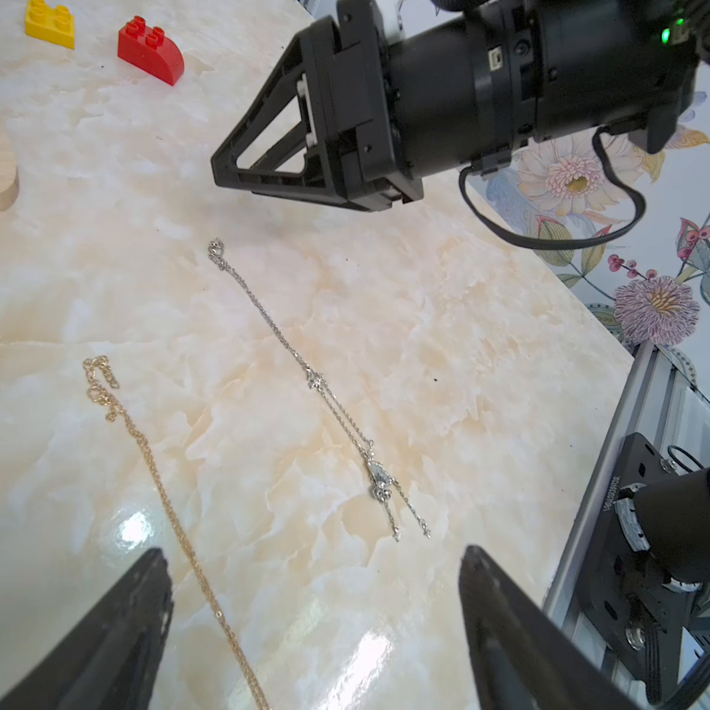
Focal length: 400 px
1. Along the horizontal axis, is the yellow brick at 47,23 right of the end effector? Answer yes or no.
No
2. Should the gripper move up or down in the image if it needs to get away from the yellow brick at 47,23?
Down
